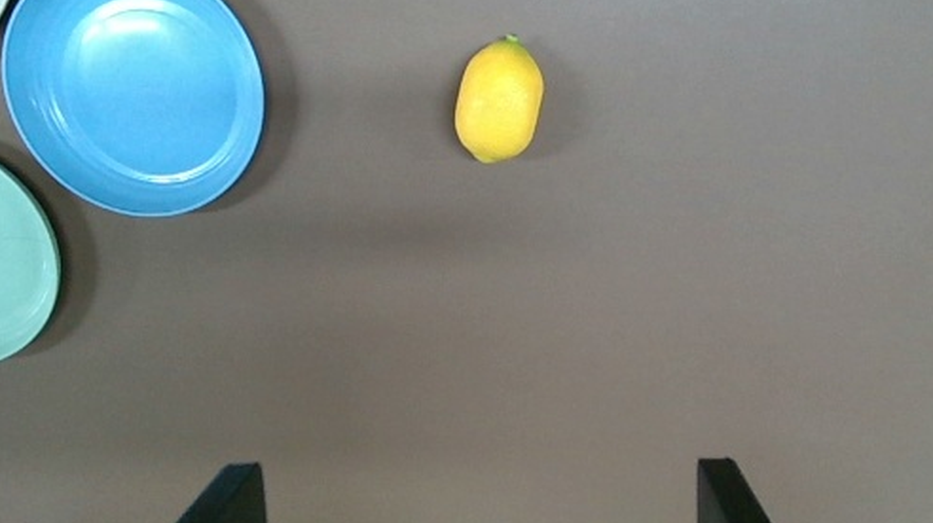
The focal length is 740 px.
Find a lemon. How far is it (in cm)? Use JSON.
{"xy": [499, 97], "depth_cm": 51.0}
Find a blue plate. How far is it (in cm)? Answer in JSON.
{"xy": [133, 76], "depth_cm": 56.9}
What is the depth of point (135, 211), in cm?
58.0
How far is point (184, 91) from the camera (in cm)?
57.0
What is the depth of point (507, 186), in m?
0.591
